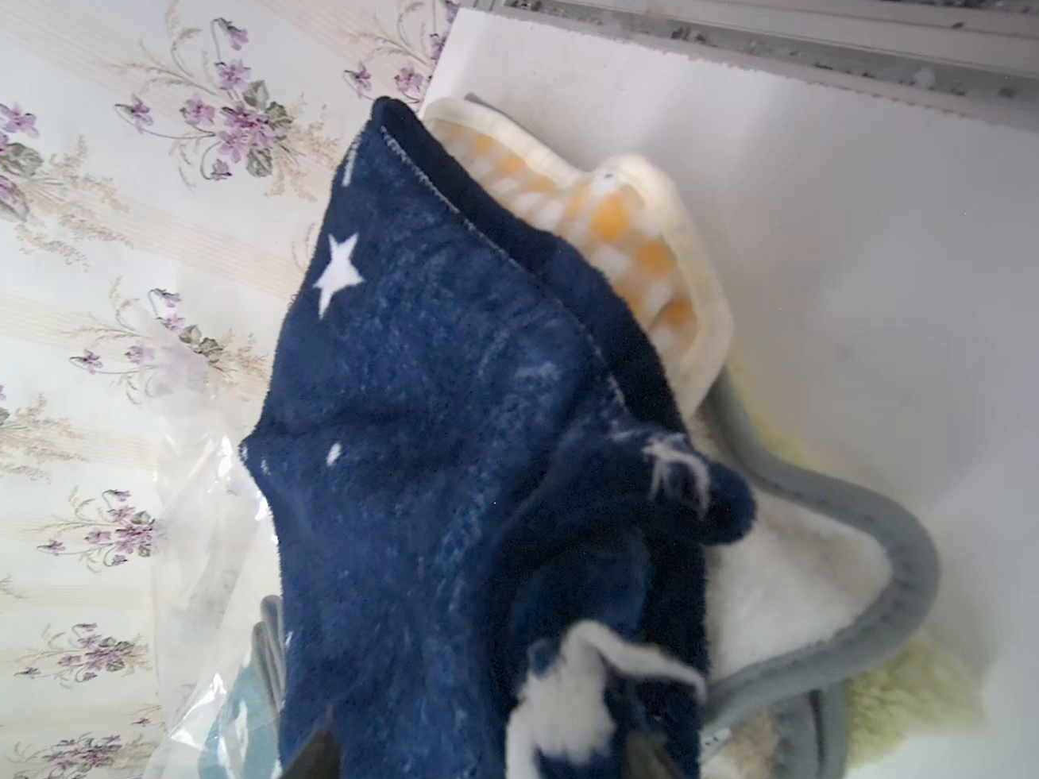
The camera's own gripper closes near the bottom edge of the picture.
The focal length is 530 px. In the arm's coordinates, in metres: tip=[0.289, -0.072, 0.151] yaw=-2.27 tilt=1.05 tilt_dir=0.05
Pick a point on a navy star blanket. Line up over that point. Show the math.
Navy star blanket: pixel (498, 502)
Where the gripper would land: (704, 699)
Gap right in the image ≈ -0.024 m
Gap up in the image ≈ 0.049 m
Image right, in the arm's axes = (cos(yaw), sin(yaw)) = (cos(-2.27), sin(-2.27)) = (-0.644, -0.765)
Image up, in the arm's axes = (-sin(yaw), cos(yaw)) = (0.765, -0.644)
Move = gap right × image right + gap up × image up = -0.024 × (-0.644, -0.765) + 0.049 × (0.765, -0.644) = (0.053, -0.013) m
Goal = tip + move = (0.289, -0.072) + (0.053, -0.013) = (0.342, -0.085) m
Distance to move = √(0.053² + (-0.013)²) = 0.055 m
Lined up before the move (within 0.02 m)? 0.055 ≥ 0.02, so no
